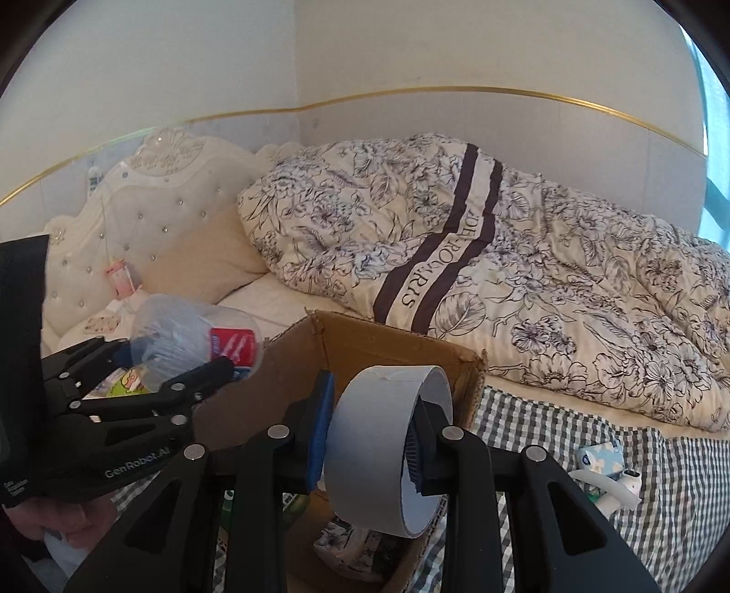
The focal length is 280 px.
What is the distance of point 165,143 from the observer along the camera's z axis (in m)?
0.79

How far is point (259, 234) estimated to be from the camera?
0.73 m

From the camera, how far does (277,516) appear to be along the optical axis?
0.05 metres

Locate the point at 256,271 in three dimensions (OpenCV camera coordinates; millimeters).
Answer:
(-319, -104, 783)

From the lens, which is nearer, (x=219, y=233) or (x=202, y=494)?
(x=202, y=494)

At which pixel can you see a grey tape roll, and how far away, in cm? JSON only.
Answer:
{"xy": [379, 452], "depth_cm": 8.6}

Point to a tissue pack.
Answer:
(600, 459)

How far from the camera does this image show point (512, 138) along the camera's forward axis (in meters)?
0.84

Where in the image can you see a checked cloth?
(662, 479)

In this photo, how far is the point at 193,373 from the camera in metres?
0.13

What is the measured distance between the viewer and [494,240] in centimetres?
63.4

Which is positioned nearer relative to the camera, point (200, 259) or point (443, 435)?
point (443, 435)

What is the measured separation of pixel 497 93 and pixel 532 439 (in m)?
1.15

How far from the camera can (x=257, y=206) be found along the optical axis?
2.393 feet

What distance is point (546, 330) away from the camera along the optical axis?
1.332ft

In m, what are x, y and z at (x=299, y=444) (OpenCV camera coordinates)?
(-0.019, 0.041, 0.075)

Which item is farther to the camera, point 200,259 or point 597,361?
point 200,259

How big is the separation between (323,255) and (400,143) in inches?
18.16

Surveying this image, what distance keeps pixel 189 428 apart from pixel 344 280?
0.49 metres

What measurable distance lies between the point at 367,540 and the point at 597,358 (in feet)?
1.37
